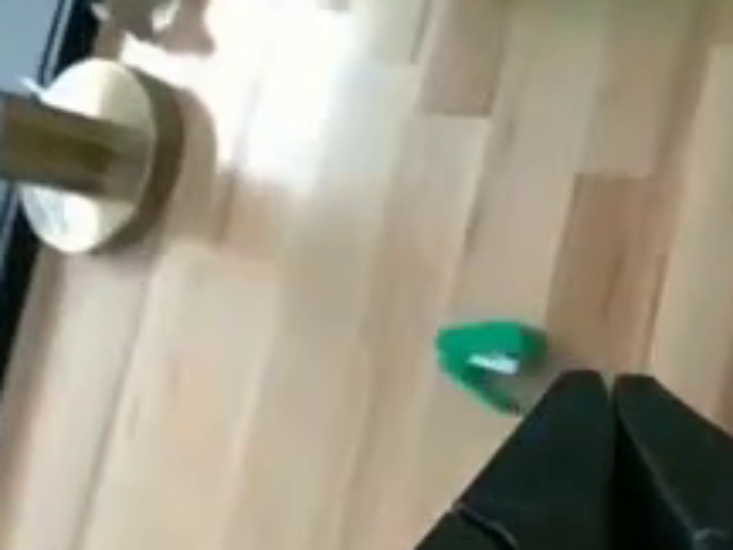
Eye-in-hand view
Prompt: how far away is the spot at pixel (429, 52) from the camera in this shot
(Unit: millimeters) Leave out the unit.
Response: 459

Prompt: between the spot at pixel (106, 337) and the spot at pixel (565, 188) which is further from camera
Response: spot at pixel (106, 337)

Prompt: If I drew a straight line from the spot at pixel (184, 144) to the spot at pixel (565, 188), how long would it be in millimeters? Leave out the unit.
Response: 221

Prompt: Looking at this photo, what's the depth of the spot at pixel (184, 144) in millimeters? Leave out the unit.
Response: 550

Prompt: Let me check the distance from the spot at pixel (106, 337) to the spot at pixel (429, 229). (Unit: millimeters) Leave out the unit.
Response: 198

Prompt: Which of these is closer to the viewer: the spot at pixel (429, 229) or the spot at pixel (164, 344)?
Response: spot at pixel (429, 229)

